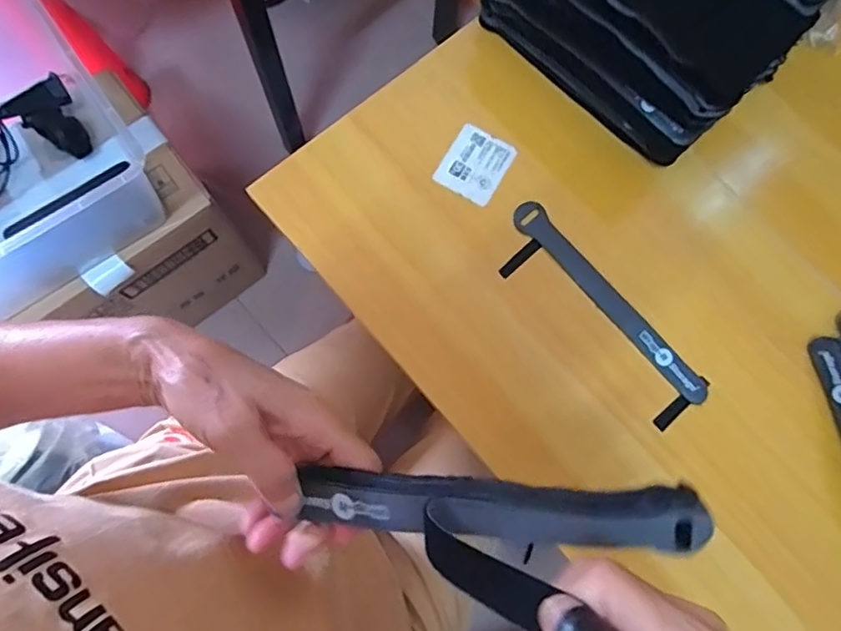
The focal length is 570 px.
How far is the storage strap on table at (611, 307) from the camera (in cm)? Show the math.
Endpoints: (513, 213), (695, 405)
Real span ≈ 20.4 cm
Apparent span = √((695 - 513)² + (405 - 213)²) = 265 px
Distance from the camera = focal length · real span / apparent span = 570 · 20.4 / 265 = 43.9 cm
